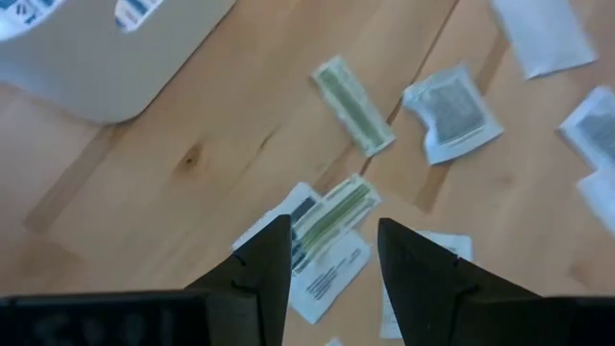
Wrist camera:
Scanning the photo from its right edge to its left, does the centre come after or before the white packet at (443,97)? after
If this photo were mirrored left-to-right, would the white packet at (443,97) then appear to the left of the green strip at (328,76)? yes
